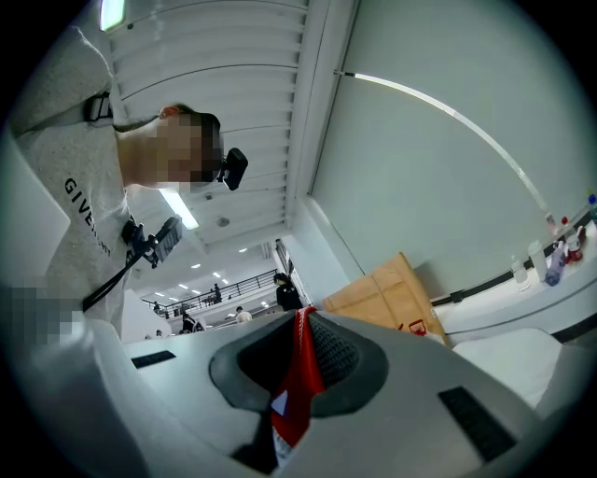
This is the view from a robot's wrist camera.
Prompt: Estimate the distance from the camera to the spot at pixel <269, 147>.
Response: That's 1.81 m.

Prompt: Estimate the distance from the camera to the spot at pixel <236, 138>.
Response: That's 1.50 m.

Prompt: Estimate the distance from the camera to the spot at pixel <284, 207>.
Response: That's 3.07 m.

Prompt: Estimate the distance from the camera to the spot at pixel <264, 212>.
Response: That's 2.92 m.

Prompt: Estimate the distance from the camera to the spot at pixel <266, 234>.
Response: That's 3.29 m.

Prompt: Estimate the distance from the camera to the spot at pixel <206, 191>.
Response: That's 1.89 m.

Prompt: The spot at pixel <295, 175> is how far from the camera?
Response: Depth: 2.20 m.

